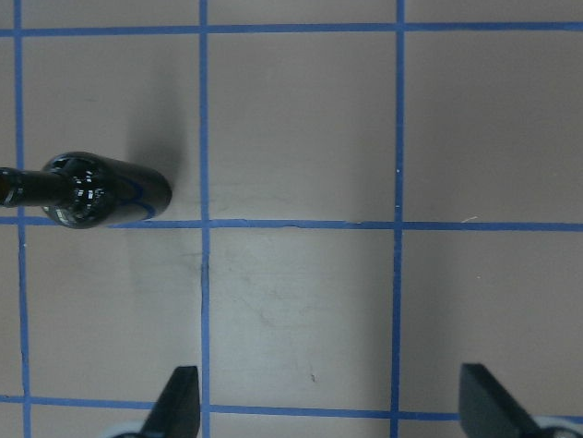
Q: Depth estimate for the spot at pixel (x=41, y=412), please. Use cm. Answer in JSON.
A: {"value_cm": 56.5}
Q: What is the true 3D distance from the spot at pixel (x=362, y=12) to the spot at pixel (x=280, y=345) (cm)? Answer in JSON.
A: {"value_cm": 42.3}
Q: In this picture, how far from the camera is the spot at pixel (x=311, y=164) (cm)? Answer in JSON.
A: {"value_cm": 52.9}
Q: What's the straight distance from the spot at pixel (x=224, y=419) over to the spot at pixel (x=311, y=164) (cm)? Answer in JSON.
A: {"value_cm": 34.4}
Q: depth of the spot at pixel (x=280, y=345)
Use cm. Answer in JSON.
A: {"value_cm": 54.2}
Q: I need the actual distance from the spot at pixel (x=137, y=401) to the spot at pixel (x=234, y=135), not the on-screen one. Use cm. Answer in JSON.
A: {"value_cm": 36.6}
